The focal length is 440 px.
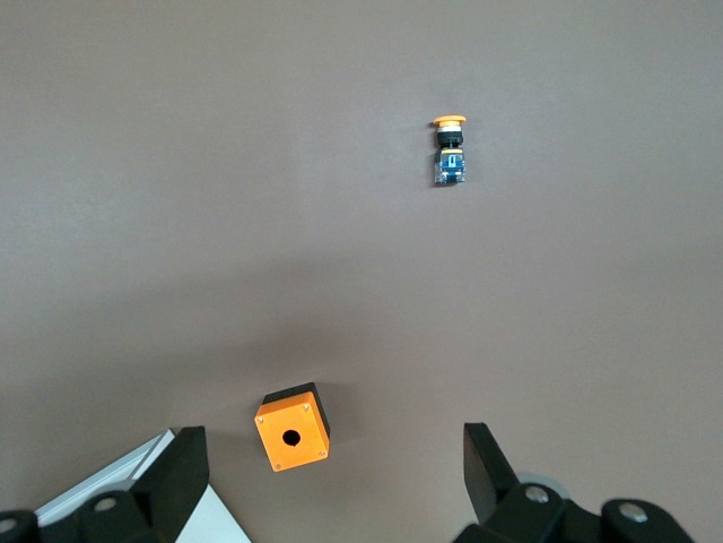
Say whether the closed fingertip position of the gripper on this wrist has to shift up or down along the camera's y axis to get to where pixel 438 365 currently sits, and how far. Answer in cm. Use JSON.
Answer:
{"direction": "down", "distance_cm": 6.6}

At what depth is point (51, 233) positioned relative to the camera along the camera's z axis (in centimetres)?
56.0

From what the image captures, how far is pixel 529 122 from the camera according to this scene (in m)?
0.543

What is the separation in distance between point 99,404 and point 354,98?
20.99 inches

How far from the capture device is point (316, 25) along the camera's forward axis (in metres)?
0.522

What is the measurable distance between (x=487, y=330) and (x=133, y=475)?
1.533 feet

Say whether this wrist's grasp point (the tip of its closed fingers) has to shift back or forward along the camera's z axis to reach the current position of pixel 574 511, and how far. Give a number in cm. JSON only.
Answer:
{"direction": "back", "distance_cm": 6.0}

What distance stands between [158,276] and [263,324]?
15.0 cm

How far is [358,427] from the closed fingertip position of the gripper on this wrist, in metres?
0.470

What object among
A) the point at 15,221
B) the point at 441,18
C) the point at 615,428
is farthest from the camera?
the point at 615,428

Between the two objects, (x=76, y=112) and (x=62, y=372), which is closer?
(x=76, y=112)

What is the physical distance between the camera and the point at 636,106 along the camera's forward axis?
54.0 cm

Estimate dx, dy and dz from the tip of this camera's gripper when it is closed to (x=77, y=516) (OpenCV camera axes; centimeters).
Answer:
(-5.5, -0.4, -6.4)

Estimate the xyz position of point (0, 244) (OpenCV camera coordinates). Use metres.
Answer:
(-0.471, -0.037, 0.561)

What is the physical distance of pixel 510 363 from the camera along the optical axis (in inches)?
23.40

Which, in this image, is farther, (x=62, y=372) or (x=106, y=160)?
(x=62, y=372)

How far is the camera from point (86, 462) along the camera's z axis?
612mm

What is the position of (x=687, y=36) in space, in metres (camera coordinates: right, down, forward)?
(0.392, -0.287, 0.527)

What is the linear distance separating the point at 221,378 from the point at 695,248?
2.146 ft

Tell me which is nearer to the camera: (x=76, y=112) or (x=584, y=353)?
(x=76, y=112)

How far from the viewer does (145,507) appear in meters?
0.113

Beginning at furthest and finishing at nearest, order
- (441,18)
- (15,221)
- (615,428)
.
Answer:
(615,428), (15,221), (441,18)

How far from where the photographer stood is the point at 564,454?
0.617 m

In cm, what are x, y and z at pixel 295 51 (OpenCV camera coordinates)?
(-8.3, -26.8, 52.7)

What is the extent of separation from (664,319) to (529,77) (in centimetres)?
36.9

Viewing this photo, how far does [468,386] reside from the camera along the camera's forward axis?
59.9 centimetres

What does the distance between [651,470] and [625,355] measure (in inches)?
7.12
